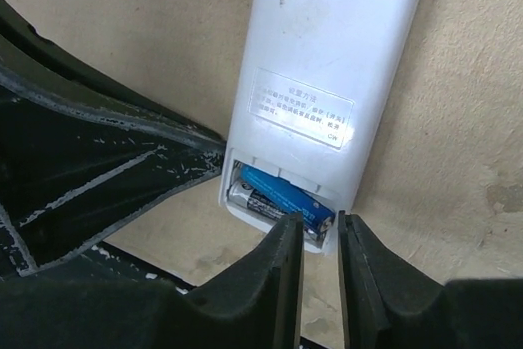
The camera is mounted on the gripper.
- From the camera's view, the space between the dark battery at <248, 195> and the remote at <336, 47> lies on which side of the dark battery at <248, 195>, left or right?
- Right
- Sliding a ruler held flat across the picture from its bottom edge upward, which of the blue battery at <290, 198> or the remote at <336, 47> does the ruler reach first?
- The blue battery
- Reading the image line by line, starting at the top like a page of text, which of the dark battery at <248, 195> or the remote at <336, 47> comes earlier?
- The remote
